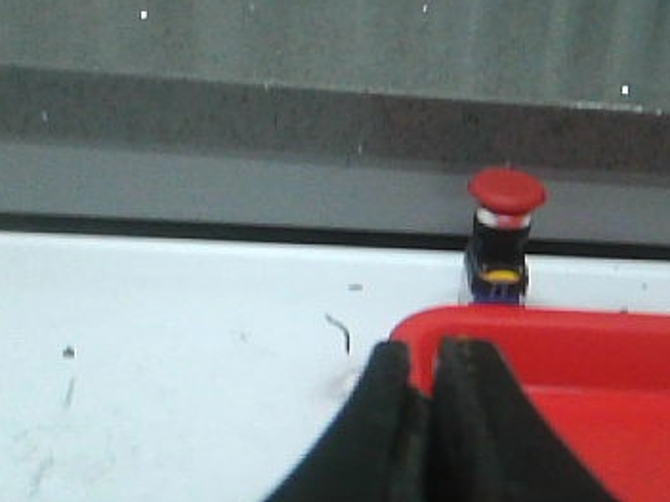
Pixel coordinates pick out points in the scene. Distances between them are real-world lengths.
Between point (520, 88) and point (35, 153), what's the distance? 272 millimetres
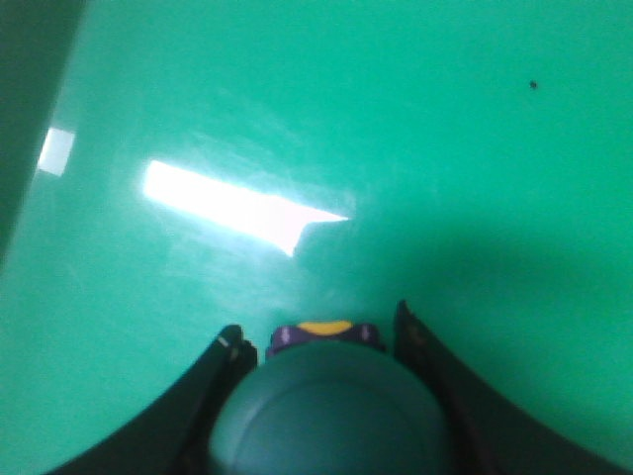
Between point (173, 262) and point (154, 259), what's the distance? 6 millimetres
